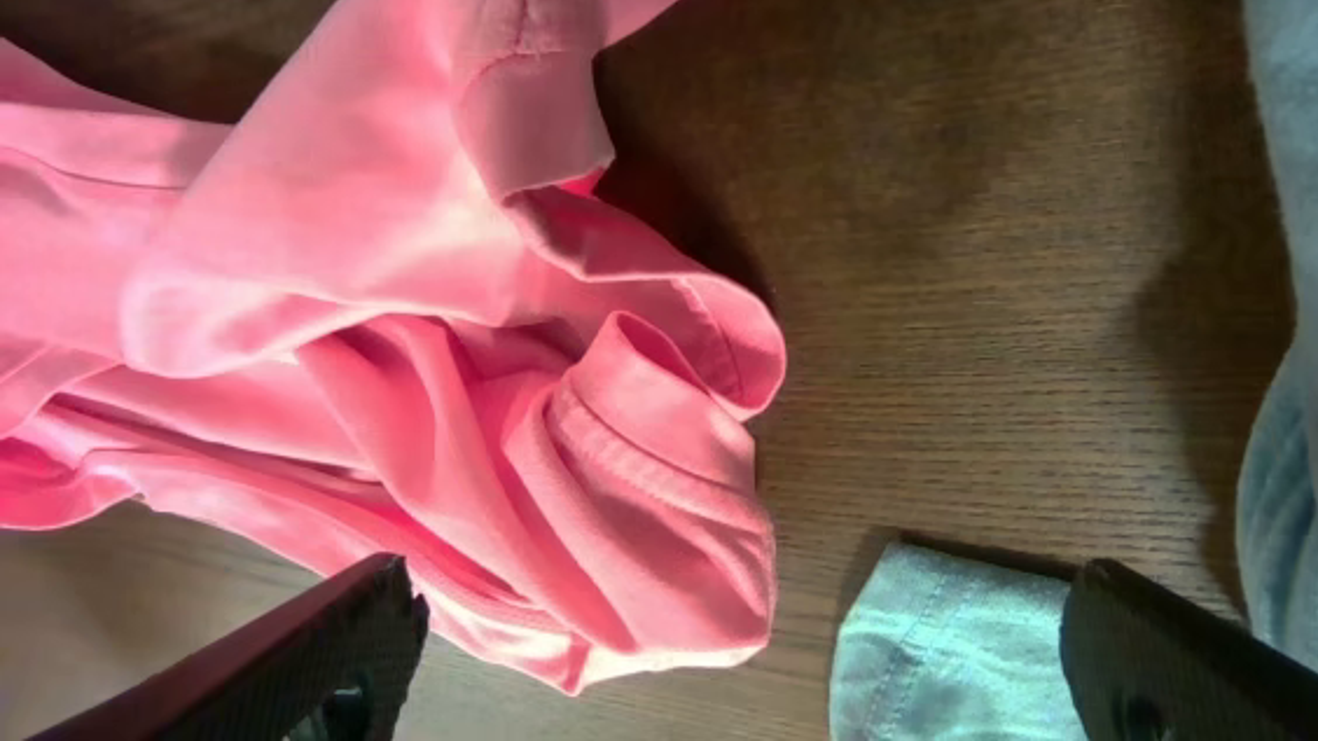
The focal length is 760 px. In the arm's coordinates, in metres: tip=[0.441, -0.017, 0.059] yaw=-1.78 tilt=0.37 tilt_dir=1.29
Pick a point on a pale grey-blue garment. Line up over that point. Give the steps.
Pale grey-blue garment: pixel (947, 672)
Where the gripper would land: (862, 374)
Offset right in the image: about 0.024 m
Offset up in the image: about -0.070 m
Image right, in the arm's axes = (cos(yaw), sin(yaw)) = (cos(-1.78), sin(-1.78)) = (-0.208, -0.978)
Image up, in the arm's axes = (-sin(yaw), cos(yaw)) = (0.978, -0.208)
Move = offset right * image right + offset up * image up = 0.024 * (-0.208, -0.978) + (-0.070) * (0.978, -0.208) = (-0.073, -0.009) m
Goal = tip + move = (0.441, -0.017) + (-0.073, -0.009) = (0.368, -0.026) m
Length of the move = sqrt((-0.073)^2 + (-0.009)^2) = 0.074 m
Lined up before the move (within 0.02 m)? 0.074 >= 0.02, so no
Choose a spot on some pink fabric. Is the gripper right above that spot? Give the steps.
Pink fabric: pixel (361, 347)
Where the gripper would land: (862, 374)
Offset right in the image: about -0.108 m
Offset up in the image: about -0.002 m
Image right, in the arm's axes = (cos(yaw), sin(yaw)) = (cos(-1.78), sin(-1.78)) = (-0.208, -0.978)
Image up, in the arm's axes = (-sin(yaw), cos(yaw)) = (0.978, -0.208)
Move = offset right * image right + offset up * image up = -0.108 * (-0.208, -0.978) + (-0.002) * (0.978, -0.208) = (0.021, 0.106) m
Goal = tip + move = (0.441, -0.017) + (0.021, 0.106) = (0.462, 0.089) m
Length of the move = sqrt(0.021^2 + 0.106^2) = 0.108 m
Lined up (within 0.02 m)? 0.108 >= 0.02, so no
